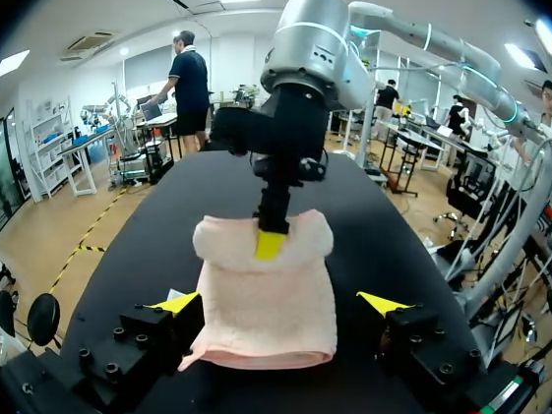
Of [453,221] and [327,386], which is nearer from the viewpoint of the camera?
[327,386]

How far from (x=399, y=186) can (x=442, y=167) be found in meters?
2.289

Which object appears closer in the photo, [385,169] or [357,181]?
[357,181]

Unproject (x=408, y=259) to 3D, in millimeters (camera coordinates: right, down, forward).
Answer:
(263, 100, 343)

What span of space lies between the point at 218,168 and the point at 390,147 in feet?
9.764

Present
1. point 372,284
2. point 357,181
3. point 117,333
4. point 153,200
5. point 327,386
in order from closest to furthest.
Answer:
point 117,333 < point 327,386 < point 372,284 < point 153,200 < point 357,181

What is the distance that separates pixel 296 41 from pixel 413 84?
542.1cm

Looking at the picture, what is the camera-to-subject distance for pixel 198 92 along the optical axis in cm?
152.2

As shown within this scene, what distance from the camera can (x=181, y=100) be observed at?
1.501 meters

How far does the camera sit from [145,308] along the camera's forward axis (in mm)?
70

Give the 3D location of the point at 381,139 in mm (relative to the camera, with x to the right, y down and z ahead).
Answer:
(2044, -1347, 3555)

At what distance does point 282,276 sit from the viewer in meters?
0.241

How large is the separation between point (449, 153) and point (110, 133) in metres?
5.850

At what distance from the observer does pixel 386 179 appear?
7.265 ft

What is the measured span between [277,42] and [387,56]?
5.324 m

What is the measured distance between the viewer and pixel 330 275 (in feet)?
1.023

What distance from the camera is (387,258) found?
1.133 ft

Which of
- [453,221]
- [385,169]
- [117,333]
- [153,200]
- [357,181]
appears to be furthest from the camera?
[385,169]

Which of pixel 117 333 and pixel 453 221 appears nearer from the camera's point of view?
pixel 117 333

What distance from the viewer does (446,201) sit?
210.7 cm

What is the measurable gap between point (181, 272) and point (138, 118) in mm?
2910

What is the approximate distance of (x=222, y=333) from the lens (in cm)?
18.8

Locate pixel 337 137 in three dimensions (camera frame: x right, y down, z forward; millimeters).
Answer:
(1192, -1360, 3758)
